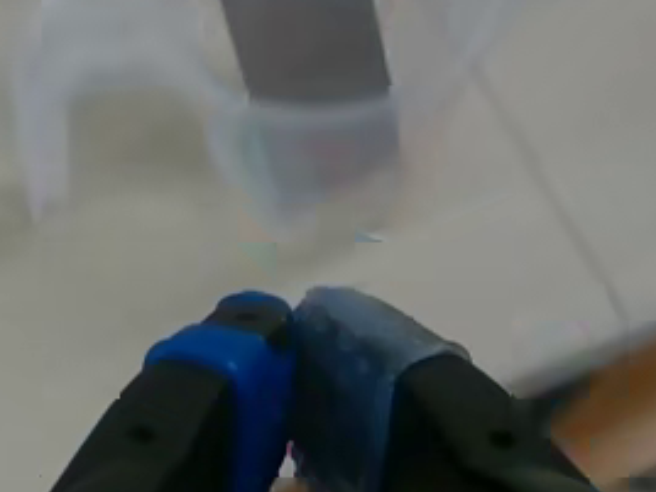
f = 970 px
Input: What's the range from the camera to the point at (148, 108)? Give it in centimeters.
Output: It's about 31.6 centimeters away.
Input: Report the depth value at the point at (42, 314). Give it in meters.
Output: Looks like 0.283 meters.
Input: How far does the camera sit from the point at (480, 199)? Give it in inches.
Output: Approximately 12.2 inches.
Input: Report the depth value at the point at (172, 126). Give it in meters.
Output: The depth is 0.314 meters.
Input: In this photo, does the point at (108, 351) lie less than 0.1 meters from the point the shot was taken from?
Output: no
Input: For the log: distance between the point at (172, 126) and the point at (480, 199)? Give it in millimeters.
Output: It comes to 101 millimeters.
